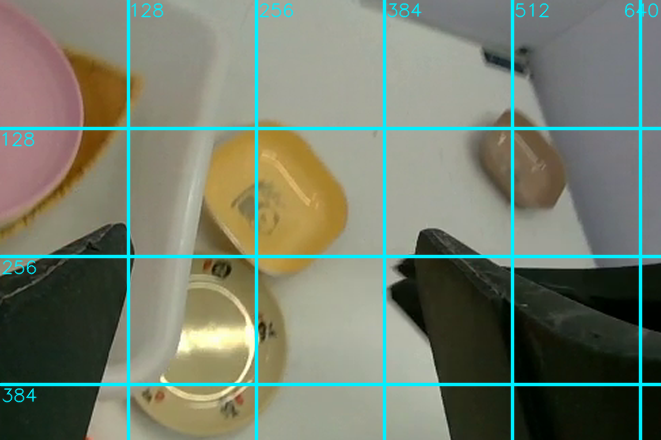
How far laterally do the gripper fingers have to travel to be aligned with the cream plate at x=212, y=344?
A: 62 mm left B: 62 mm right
A: 62 mm left
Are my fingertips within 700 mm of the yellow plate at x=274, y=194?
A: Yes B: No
A: Yes
